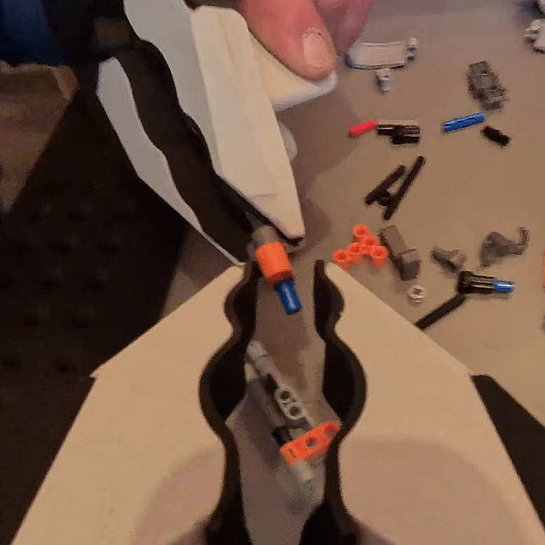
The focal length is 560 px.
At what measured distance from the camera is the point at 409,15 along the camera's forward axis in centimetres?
40.4

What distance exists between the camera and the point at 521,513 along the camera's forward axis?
6.8 cm

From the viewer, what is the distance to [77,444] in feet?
0.26

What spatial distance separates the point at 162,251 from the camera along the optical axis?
28.1 centimetres

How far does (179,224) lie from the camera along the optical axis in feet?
0.97

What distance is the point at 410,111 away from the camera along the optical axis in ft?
1.11
